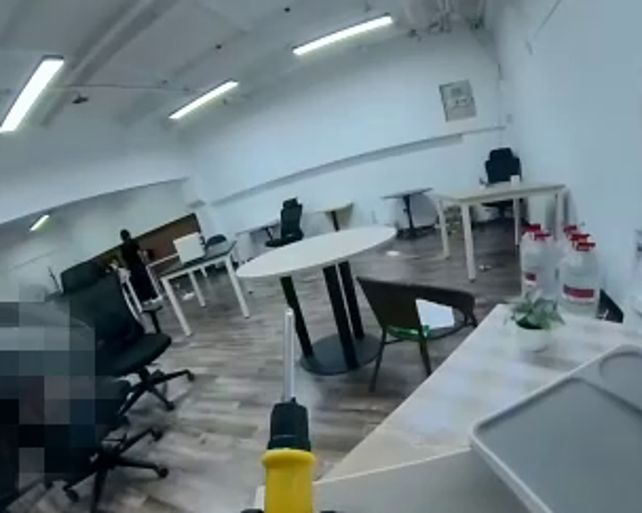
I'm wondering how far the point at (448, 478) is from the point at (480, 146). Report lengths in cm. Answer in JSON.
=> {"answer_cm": 534.9}
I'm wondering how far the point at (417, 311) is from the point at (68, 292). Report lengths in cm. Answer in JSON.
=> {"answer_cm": 227.5}
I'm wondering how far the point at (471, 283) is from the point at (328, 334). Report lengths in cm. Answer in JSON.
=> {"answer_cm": 140.8}
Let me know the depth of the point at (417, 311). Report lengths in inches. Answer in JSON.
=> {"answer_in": 50.6}
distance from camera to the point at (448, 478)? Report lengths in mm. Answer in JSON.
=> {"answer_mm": 226}
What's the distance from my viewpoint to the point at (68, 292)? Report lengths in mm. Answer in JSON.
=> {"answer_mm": 1909}
